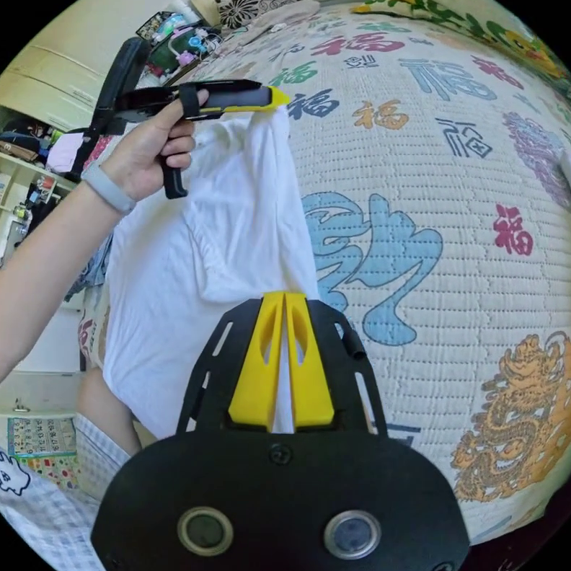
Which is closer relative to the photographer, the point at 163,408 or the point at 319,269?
the point at 319,269

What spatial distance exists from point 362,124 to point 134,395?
479 millimetres

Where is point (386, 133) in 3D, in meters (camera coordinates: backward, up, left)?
(-0.152, 0.150, -0.098)

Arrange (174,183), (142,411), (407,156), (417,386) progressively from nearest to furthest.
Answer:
(417,386) → (407,156) → (174,183) → (142,411)

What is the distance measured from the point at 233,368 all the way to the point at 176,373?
0.619ft

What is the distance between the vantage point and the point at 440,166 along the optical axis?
4.96 inches

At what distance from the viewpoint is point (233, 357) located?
0.075 metres

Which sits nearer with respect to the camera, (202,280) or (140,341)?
(202,280)

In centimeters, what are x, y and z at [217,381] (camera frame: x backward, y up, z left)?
(-6.6, -3.5, 2.5)

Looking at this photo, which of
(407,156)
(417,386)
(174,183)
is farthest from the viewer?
(174,183)

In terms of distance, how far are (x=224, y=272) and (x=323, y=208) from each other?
112 mm

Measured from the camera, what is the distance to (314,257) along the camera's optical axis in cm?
16.0

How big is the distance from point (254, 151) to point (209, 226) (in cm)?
10.7

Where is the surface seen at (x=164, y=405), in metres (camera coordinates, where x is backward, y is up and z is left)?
(-0.209, -0.156, 0.162)

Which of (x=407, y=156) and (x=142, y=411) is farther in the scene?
(x=142, y=411)

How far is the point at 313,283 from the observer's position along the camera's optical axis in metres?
0.155

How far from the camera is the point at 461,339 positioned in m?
0.103

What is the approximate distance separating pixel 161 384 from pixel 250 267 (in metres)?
0.197

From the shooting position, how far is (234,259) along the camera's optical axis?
0.641 ft

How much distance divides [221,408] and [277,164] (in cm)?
21.7

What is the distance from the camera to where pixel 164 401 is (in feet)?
0.687

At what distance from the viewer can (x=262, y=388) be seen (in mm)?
65

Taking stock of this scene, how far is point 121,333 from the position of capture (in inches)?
11.27
